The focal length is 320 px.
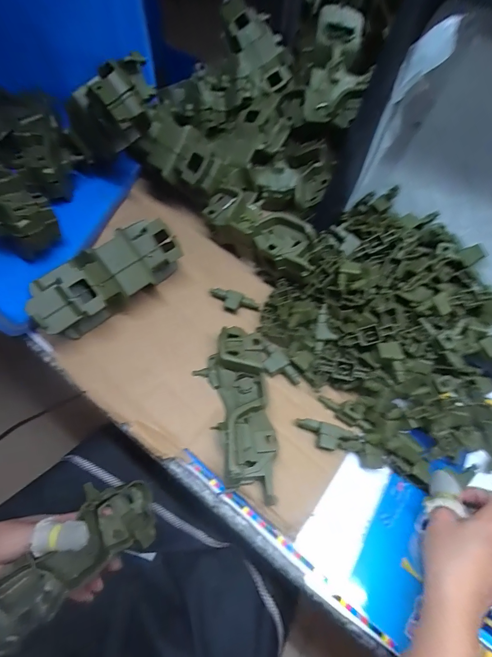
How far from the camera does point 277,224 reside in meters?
0.411

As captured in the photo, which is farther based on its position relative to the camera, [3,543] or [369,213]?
[369,213]

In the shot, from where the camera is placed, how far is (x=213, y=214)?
1.458 ft

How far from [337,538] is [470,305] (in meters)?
0.306

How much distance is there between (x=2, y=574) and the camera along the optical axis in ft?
0.995

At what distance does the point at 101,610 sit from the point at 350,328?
1.313 ft

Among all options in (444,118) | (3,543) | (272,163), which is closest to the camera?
(3,543)

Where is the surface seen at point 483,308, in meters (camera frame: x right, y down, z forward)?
(0.288, -0.024, 0.392)

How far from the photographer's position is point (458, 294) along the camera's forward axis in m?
0.395

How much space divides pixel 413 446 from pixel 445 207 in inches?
11.32

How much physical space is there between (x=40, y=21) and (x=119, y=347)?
0.471 m

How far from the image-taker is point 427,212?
16.18 inches

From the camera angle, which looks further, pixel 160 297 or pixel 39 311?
pixel 160 297

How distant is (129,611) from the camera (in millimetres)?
346

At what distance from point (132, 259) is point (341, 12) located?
1.742 ft

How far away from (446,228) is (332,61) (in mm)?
343

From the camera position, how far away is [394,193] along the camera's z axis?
0.416 metres

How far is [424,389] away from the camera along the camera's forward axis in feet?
1.216

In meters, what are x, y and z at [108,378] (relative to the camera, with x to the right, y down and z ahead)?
(-0.155, 0.056, 0.365)

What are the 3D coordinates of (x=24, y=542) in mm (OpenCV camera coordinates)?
(-208, 200, 304)

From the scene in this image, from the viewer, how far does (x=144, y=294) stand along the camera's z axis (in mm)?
435

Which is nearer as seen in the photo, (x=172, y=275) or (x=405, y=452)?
(x=405, y=452)

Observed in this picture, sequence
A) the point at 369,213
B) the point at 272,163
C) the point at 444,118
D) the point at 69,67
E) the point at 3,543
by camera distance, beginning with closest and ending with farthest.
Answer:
the point at 3,543 → the point at 444,118 → the point at 369,213 → the point at 272,163 → the point at 69,67
